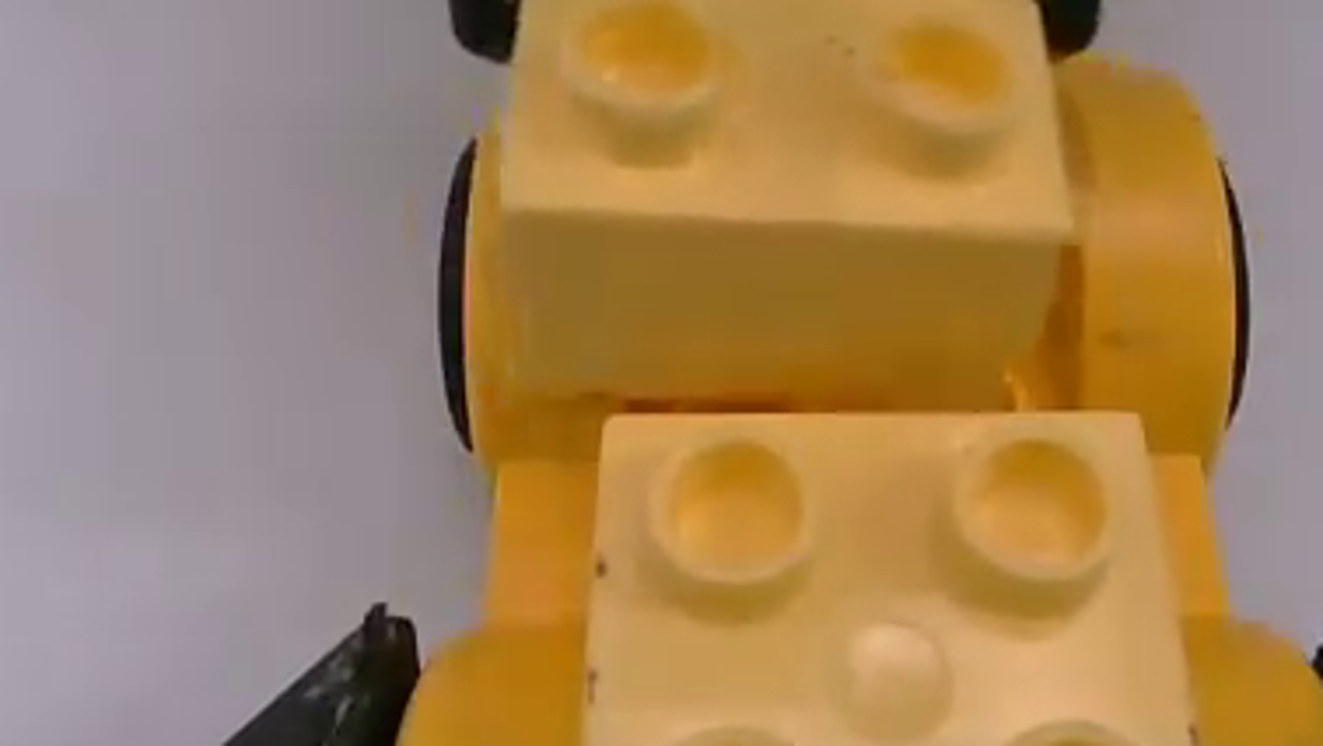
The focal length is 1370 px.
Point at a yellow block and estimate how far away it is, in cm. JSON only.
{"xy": [771, 295], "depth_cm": 8.1}
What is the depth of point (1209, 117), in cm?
14.6
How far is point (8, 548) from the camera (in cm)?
11.4
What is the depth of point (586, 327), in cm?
8.3
